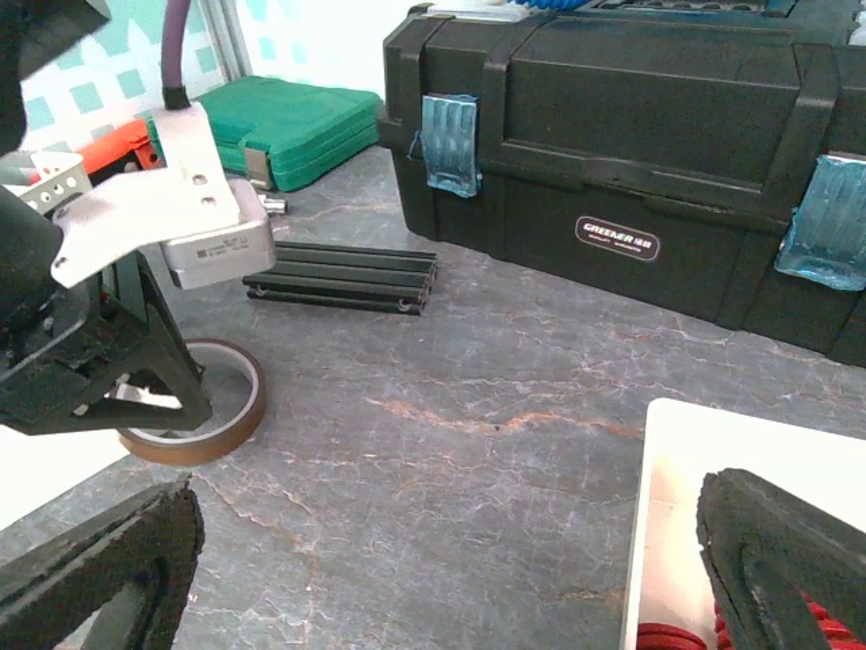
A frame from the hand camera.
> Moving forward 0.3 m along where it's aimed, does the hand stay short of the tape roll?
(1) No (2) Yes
(1)
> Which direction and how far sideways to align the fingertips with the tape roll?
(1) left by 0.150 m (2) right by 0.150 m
(1)
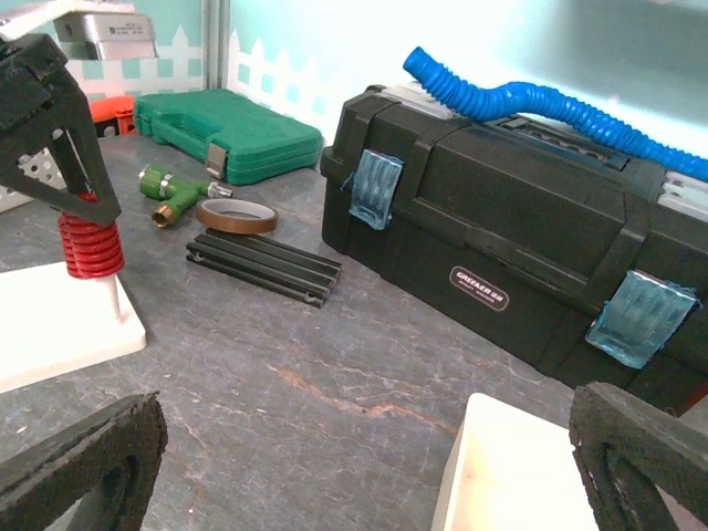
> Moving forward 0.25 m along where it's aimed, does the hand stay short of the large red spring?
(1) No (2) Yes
(1)
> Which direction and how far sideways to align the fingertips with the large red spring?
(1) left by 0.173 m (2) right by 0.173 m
(1)
